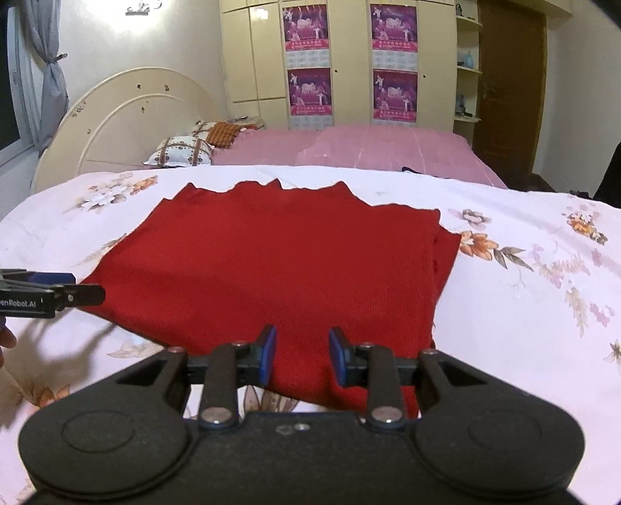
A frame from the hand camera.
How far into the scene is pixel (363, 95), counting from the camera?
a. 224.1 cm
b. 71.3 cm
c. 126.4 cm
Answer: a. 224.1 cm
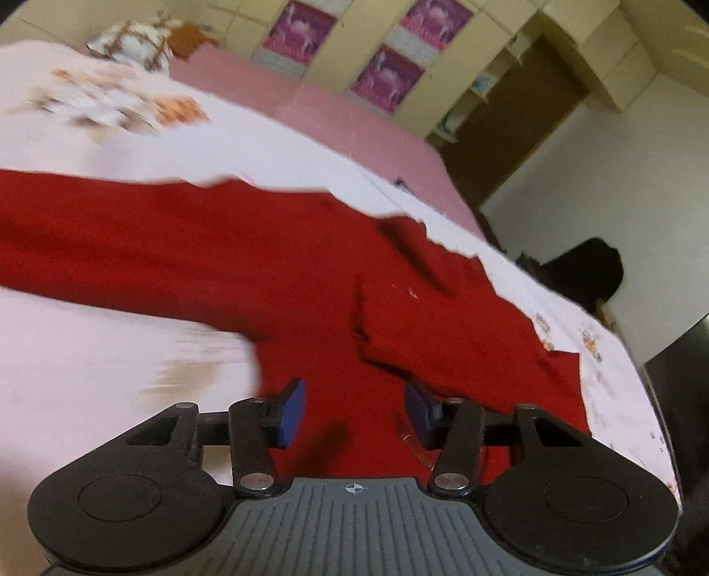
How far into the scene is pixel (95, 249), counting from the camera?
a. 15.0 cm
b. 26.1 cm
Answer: a. 15.0 cm
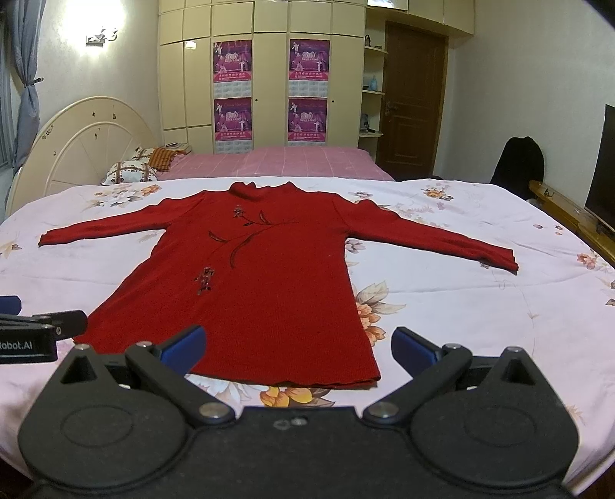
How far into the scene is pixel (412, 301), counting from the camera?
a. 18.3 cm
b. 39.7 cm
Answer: b. 39.7 cm
